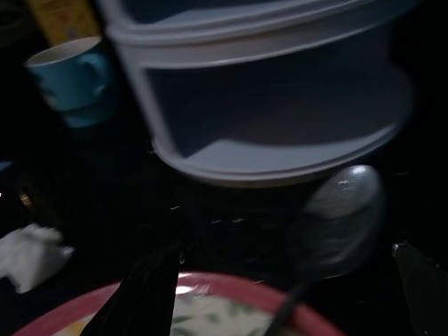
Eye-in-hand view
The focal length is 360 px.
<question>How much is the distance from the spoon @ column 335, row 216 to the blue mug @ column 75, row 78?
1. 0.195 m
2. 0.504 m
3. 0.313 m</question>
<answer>3</answer>
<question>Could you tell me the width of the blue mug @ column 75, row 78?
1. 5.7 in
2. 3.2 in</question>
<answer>2</answer>
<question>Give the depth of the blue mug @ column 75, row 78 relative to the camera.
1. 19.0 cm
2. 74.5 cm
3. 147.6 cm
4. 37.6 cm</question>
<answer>4</answer>
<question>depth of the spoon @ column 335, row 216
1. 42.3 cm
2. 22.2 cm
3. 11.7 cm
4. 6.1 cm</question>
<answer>2</answer>
